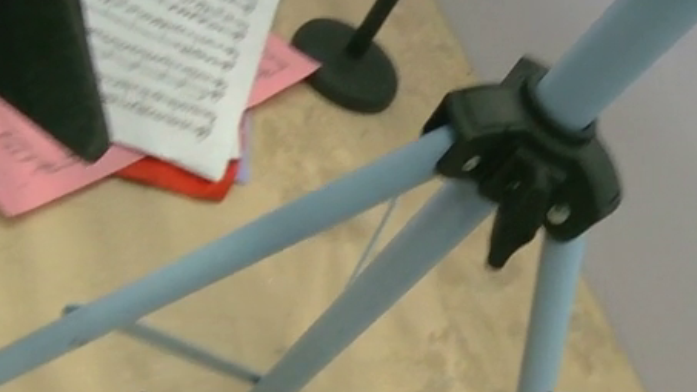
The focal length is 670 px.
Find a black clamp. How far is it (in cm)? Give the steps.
Pixel: (542, 169)
Edges: (484, 85), (562, 240)
Size in the image = √((562 − 484)² + (240 − 85)²) = 174 px
Real size ≈ 5.3 cm
Distance = focal length × real size / size in the image = 670 × 5.3 / 174 = 20.4 cm
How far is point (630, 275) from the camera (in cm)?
60.0
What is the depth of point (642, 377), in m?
0.592
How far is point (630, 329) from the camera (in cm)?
60.0
